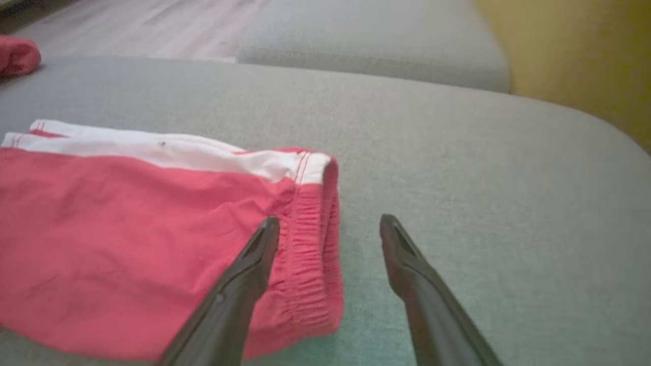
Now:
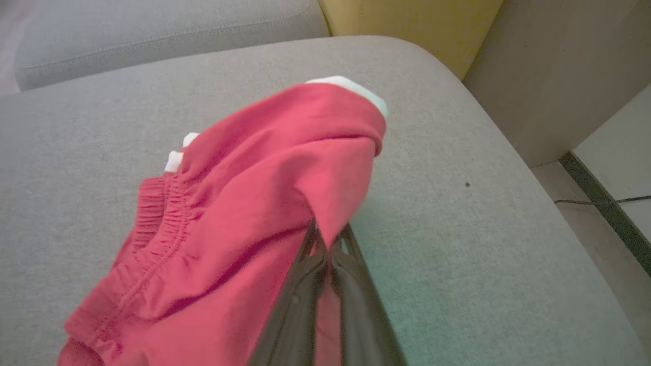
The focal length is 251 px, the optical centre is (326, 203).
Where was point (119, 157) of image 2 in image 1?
[382, 147]
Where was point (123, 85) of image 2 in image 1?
[370, 87]
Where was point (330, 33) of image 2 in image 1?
[512, 94]
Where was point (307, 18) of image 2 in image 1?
[499, 75]
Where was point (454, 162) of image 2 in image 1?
out of view
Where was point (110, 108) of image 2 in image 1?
[362, 103]
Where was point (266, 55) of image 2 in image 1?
[489, 99]
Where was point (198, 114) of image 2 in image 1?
[444, 132]
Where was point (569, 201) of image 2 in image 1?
out of view
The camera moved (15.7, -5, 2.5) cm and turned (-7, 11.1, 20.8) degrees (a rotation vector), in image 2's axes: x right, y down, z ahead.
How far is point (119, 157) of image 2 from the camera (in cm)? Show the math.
In image 1: (382, 147)
Lens distortion: small
Corrected for the turn = (382, 147) rotated by (7, -11.1, -20.8) degrees = (305, 107)
Parallax in x = 305 - 119 = 186 px
Pixels from centre = 305 - 326 = -21 px
Depth = (focal length * move right - pixels from centre * move ahead) / parallax = (251 * 15.7 - (-21) * 2.5) / 186 = (3940.7 - (-52.5)) / 186 = 3993.2 / 186 = 21.5 cm
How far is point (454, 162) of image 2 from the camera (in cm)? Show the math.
In image 1: out of view, so can't triangulate
Depth by eye ≈ 22.8 cm
